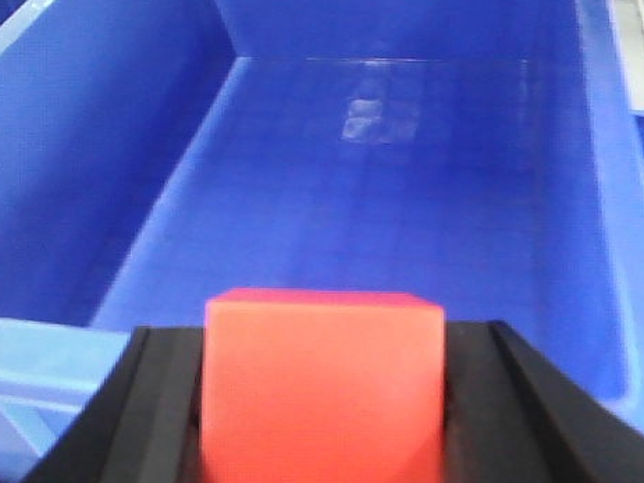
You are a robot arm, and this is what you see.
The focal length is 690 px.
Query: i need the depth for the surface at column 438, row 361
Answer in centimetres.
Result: Approximately 9.7 cm.
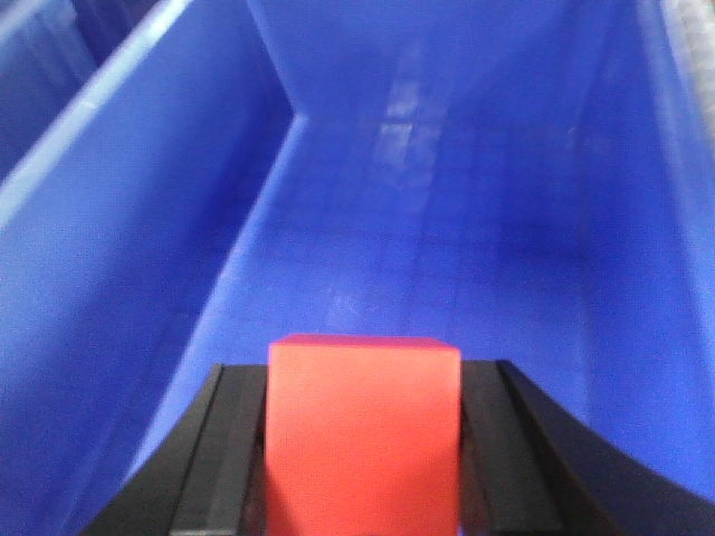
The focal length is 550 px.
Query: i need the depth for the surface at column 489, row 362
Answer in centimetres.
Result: Approximately 10.9 cm.
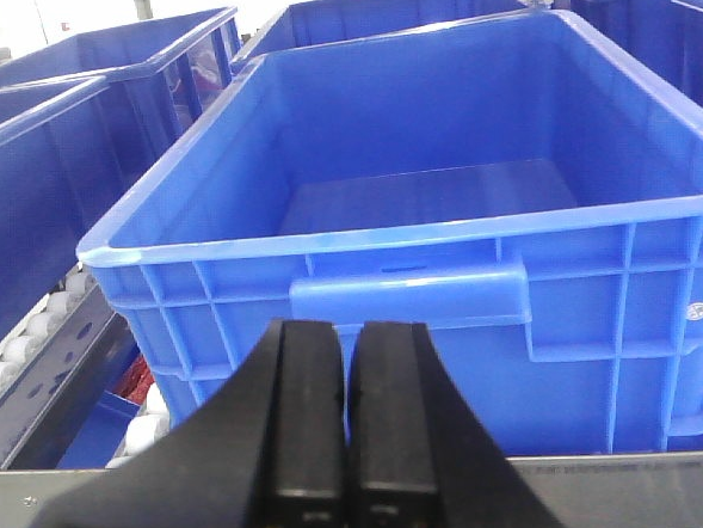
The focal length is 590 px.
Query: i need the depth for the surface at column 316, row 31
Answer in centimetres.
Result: Approximately 94.1 cm.
